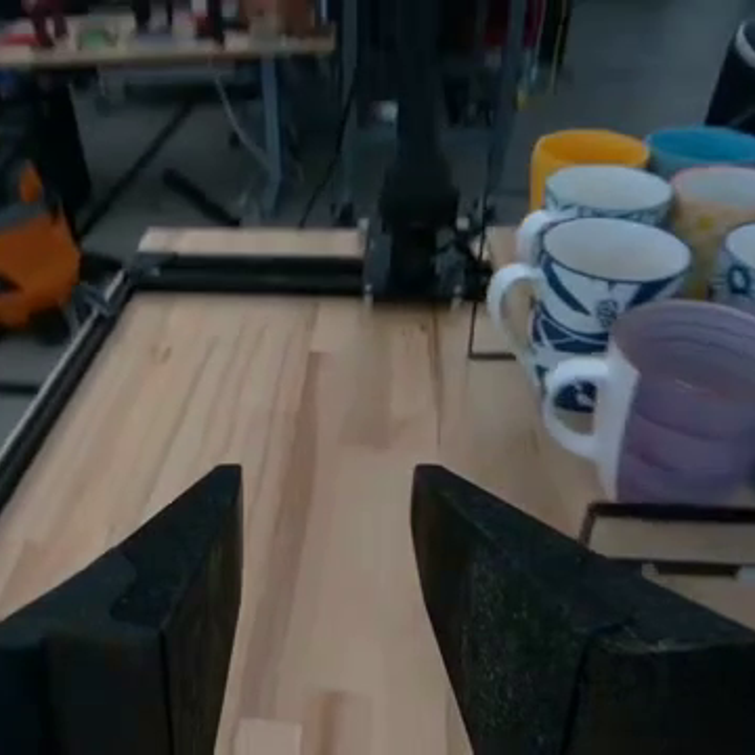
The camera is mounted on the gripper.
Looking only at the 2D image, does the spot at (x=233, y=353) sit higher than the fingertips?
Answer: Yes.
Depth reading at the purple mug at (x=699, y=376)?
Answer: The camera is 34 cm from the purple mug at (x=699, y=376).
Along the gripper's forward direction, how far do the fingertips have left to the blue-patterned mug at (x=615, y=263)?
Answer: Estimated 30 cm.
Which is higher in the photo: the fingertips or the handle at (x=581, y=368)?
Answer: The handle at (x=581, y=368) is higher in the photo.
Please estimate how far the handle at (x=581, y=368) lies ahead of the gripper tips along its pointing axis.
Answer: Still 24 cm.
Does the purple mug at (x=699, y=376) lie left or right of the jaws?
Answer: right
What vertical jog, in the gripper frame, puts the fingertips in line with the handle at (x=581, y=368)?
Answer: The up/down offset of the handle at (x=581, y=368) from the tool axis, in the tool frame, is 6 cm down.
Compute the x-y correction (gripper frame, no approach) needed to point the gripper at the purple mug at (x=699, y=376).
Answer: The alignment correction needed for the purple mug at (x=699, y=376) in the gripper's own frame is 20 cm right and 5 cm down.
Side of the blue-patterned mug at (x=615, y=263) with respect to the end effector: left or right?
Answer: Right for the blue-patterned mug at (x=615, y=263).
